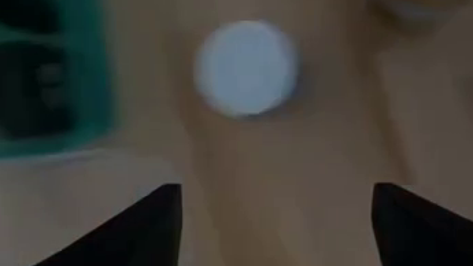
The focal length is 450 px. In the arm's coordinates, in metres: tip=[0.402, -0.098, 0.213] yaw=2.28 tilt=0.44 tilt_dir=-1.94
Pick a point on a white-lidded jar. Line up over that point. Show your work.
White-lidded jar: pixel (247, 69)
Spot straight below the gripper: (321, 167)
Gap right in the image: about -0.029 m
Gap up in the image: about 0.052 m
Image right, in the arm's axes = (cos(yaw), sin(yaw)) = (cos(2.28), sin(2.28)) = (-0.651, 0.759)
Image up, in the arm's axes = (-sin(yaw), cos(yaw)) = (-0.759, -0.651)
Move = gap right * image right + gap up * image up = -0.029 * (-0.651, 0.759) + 0.052 * (-0.759, -0.651) = (-0.021, -0.056) m
Target = tip + move = (0.402, -0.098) + (-0.021, -0.056) = (0.381, -0.154) m
Length of the move = sqrt((-0.021)^2 + (-0.056)^2) = 0.060 m
Lined up before moving (within 0.02 m)? 0.060 >= 0.02, so no
